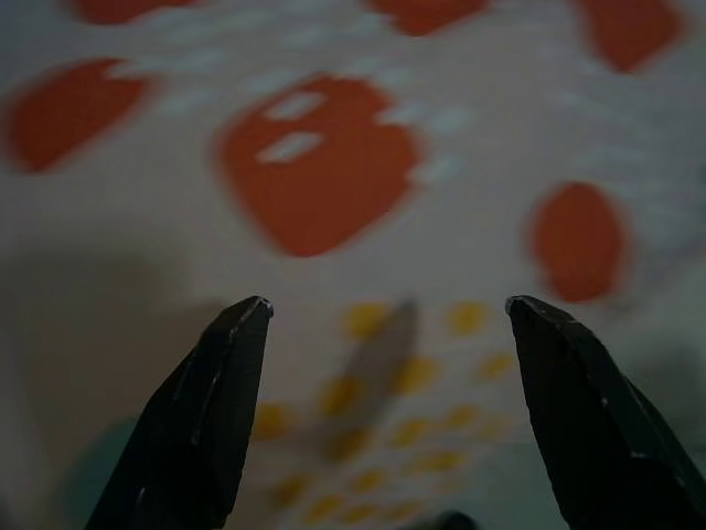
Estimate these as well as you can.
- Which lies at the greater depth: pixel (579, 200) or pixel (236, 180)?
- Pixel (579, 200).
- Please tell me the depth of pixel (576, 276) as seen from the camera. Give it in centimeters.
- 18.6 centimetres.
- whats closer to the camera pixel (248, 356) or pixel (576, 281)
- Pixel (248, 356).
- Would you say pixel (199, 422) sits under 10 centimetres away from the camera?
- Yes.
